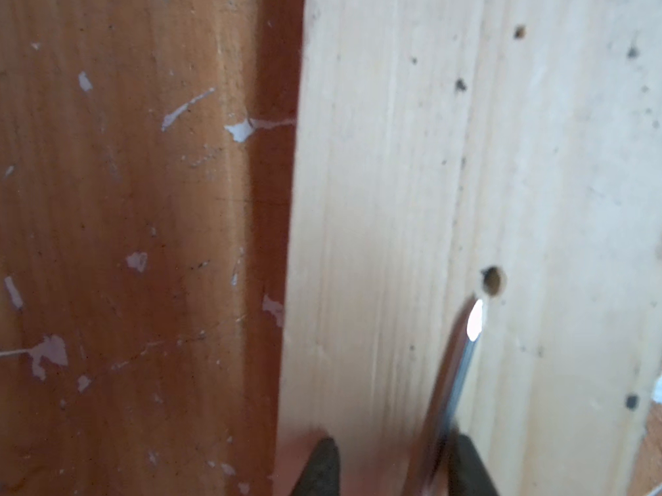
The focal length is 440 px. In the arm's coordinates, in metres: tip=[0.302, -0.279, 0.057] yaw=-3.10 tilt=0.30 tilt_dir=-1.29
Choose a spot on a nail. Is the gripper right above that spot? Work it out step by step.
Nail: pixel (437, 428)
Going straight down, the gripper lands at: (394, 452)
Error right in the picture: about 0.009 m
Error up in the picture: about 0.007 m
Picture right, in the arm's axes = (cos(yaw), sin(yaw)) = (cos(-3.10), sin(-3.10)) = (-0.999, -0.042)
Picture up, in the arm's axes = (-sin(yaw), cos(yaw)) = (0.042, -0.999)
Move = error right * picture right + error up * picture up = 0.009 * (-0.999, -0.042) + 0.007 * (0.042, -0.999) = (-0.009, -0.007) m
New position = tip + move = (0.302, -0.279) + (-0.009, -0.007) = (0.293, -0.286) m
Length of the move = sqrt((-0.009)^2 + (-0.007)^2) = 0.011 m
Lined up (within 0.02 m)? 0.011 < 0.02, so yes
